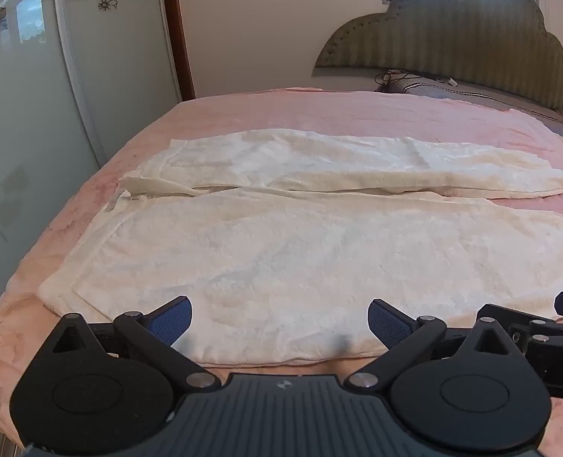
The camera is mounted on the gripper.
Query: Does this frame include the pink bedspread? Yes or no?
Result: Yes
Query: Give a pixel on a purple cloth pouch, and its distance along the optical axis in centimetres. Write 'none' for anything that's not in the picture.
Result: none
